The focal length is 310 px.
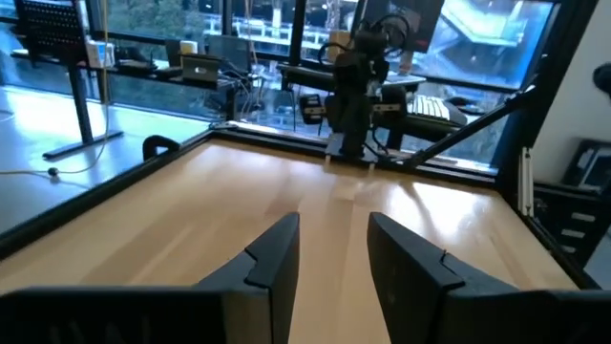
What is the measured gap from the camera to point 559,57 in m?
0.599

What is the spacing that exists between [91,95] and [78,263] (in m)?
4.060

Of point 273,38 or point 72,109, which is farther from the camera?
point 72,109

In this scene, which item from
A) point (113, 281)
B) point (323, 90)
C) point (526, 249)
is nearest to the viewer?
point (113, 281)

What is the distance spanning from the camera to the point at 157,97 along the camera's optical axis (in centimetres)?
365.9

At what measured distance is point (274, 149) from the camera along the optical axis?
788 mm

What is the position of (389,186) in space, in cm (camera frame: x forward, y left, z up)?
(66.5, -17.6, -2.5)

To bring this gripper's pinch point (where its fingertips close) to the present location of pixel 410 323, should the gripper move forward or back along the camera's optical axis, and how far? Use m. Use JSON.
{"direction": "back", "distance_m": 0.037}

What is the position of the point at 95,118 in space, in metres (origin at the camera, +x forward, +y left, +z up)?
(3.294, 2.284, 0.603)

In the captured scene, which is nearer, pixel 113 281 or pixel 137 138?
pixel 113 281

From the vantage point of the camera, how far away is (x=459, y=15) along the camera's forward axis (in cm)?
277.0

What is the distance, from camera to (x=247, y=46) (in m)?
2.997

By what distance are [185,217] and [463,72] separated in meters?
3.147

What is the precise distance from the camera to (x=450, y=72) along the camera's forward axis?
294.8 centimetres

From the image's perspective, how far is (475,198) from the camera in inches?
26.01

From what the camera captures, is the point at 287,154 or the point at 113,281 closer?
the point at 113,281

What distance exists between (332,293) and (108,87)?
4.298 meters

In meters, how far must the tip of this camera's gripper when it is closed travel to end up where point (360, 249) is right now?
0.356

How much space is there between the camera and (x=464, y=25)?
109.78 inches

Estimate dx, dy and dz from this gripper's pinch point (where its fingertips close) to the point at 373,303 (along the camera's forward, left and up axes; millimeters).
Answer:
(248, -66, -130)

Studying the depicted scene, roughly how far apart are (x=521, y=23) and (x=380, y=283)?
3.495m

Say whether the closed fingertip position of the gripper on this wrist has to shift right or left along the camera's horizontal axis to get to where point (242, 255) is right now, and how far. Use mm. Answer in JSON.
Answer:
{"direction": "left", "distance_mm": 25}

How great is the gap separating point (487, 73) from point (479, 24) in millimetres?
443

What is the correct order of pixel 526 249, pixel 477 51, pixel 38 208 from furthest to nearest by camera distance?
pixel 477 51 > pixel 38 208 > pixel 526 249

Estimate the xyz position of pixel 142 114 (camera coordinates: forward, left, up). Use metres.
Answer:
(3.784, 2.039, 0.749)

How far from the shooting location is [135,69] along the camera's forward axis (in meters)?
2.017

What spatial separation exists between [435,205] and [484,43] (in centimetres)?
289.2
